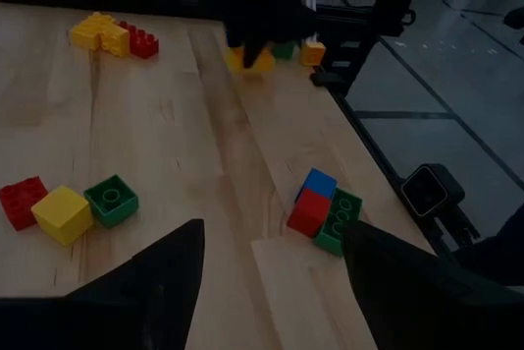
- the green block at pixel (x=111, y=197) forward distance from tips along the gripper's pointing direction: 15.9 cm
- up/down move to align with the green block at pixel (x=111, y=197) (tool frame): 5.4 cm down
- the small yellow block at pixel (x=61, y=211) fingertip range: 20.4 cm
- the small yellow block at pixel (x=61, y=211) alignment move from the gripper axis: 15.4 cm to the left, then 5.1 cm down
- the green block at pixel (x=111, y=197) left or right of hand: Left
